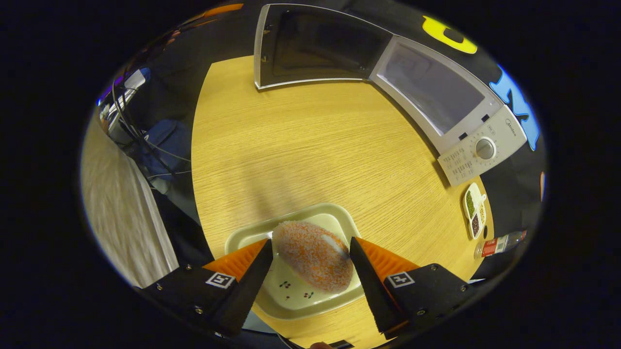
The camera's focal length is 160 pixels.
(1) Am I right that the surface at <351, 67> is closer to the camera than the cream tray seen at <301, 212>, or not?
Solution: nope
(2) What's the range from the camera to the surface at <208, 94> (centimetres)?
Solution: 24.9
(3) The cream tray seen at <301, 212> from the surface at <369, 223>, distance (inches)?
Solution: 3.8
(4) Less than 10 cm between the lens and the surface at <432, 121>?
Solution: nope
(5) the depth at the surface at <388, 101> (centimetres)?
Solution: 34.2
